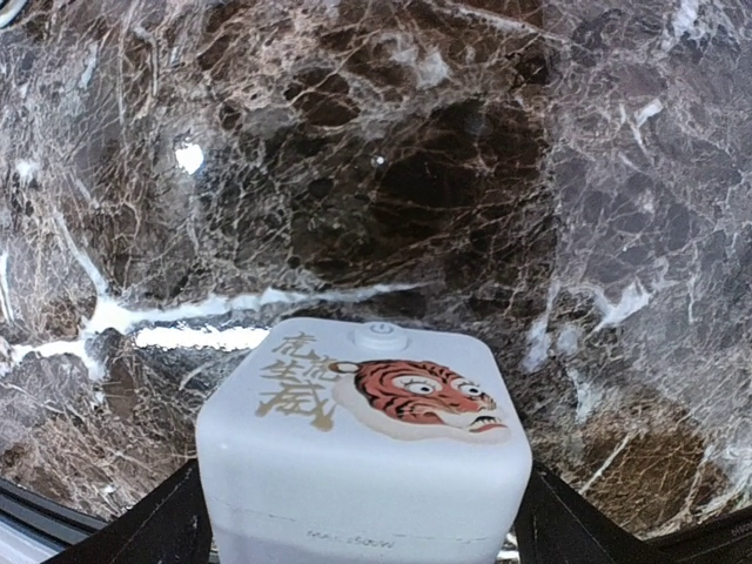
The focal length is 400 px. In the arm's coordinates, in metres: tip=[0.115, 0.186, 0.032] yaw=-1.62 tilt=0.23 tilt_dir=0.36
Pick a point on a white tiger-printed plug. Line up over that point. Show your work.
White tiger-printed plug: pixel (364, 443)
Where the gripper would land: (374, 435)
Offset right in the picture ≈ 0.003 m
Offset up in the picture ≈ 0.036 m
Picture right, in the arm's axes = (cos(yaw), sin(yaw)) = (cos(-1.62), sin(-1.62)) = (-0.049, -0.999)
Picture up, in the arm's axes = (-sin(yaw), cos(yaw)) = (0.999, -0.049)
Move = offset right × picture right + offset up × picture up = 0.003 × (-0.049, -0.999) + 0.036 × (0.999, -0.049) = (0.036, -0.005) m
Target = tip + move = (0.115, 0.186) + (0.036, -0.005) = (0.151, 0.181) m
Length of the move = √(0.036² + (-0.005)²) = 0.036 m
Lined up before moving (within 0.02 m)? 0.036 ≥ 0.02, so no
